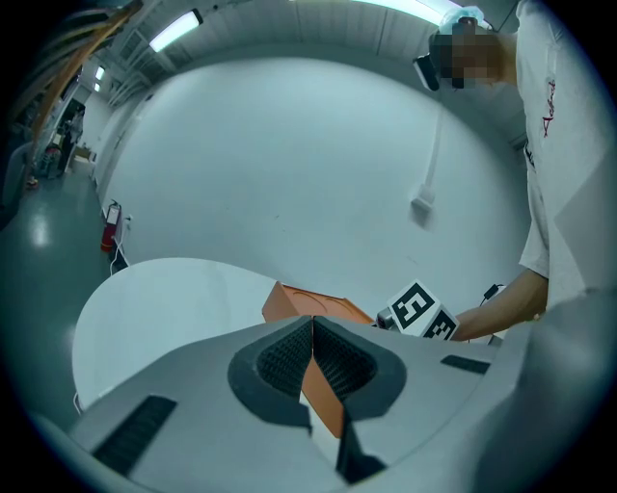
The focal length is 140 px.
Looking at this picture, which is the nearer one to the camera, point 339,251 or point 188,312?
point 188,312

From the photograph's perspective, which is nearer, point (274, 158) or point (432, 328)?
point (432, 328)

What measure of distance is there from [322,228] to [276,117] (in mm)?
655

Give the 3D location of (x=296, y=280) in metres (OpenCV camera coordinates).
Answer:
(-0.055, 0.144, 0.571)

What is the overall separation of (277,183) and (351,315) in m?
0.572

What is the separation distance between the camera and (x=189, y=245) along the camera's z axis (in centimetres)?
62.6

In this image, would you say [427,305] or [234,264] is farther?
[234,264]

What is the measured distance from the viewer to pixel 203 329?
16.6 cm

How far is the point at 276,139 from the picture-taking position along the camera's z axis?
611mm

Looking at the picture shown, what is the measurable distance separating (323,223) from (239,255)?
1.261 feet

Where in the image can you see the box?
(299, 303)

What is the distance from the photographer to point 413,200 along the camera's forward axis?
53.6cm

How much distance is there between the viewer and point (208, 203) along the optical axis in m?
0.625

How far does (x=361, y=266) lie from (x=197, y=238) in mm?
778

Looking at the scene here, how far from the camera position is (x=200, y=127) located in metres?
0.665

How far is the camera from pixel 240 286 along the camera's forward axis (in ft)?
1.133

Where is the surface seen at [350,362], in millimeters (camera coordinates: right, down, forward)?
(21, 62, 62)

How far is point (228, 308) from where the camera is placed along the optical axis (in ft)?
0.796
